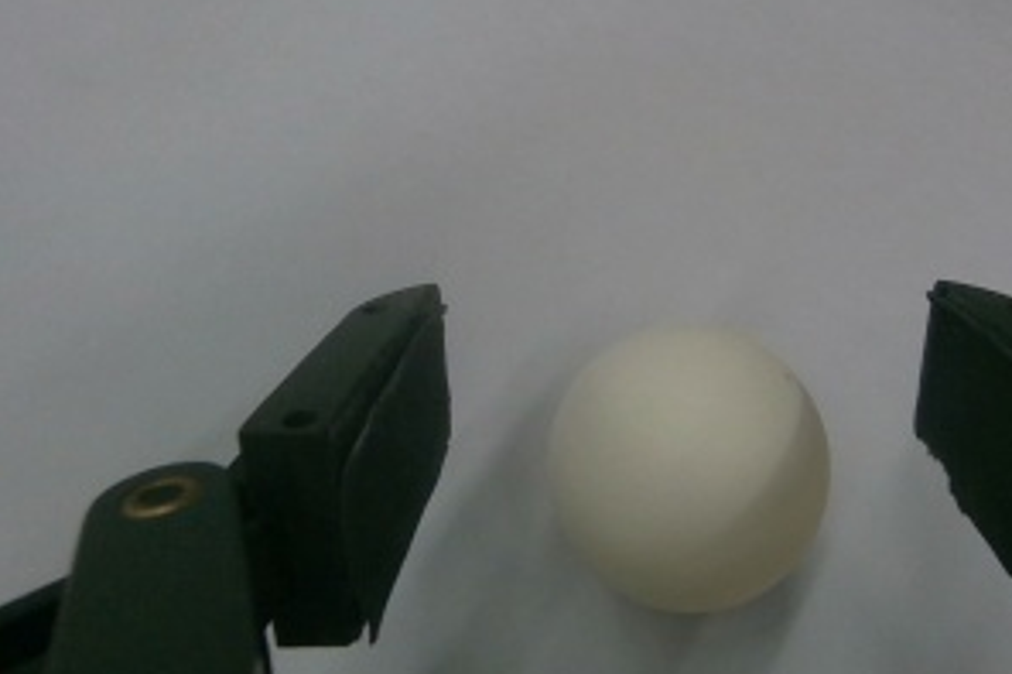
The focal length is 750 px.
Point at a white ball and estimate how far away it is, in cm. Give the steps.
Position in the image: (692, 470)
Endpoints: (688, 326), (688, 614)
Size in the image = 614 - 326 = 288 px
Actual size ≈ 3.9 cm
Distance from the camera = focal length · actual size / size in the image = 750 · 3.9 / 288 = 10.2 cm
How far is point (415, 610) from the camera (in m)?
0.114
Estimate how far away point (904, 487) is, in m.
0.134
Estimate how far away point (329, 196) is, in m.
0.159
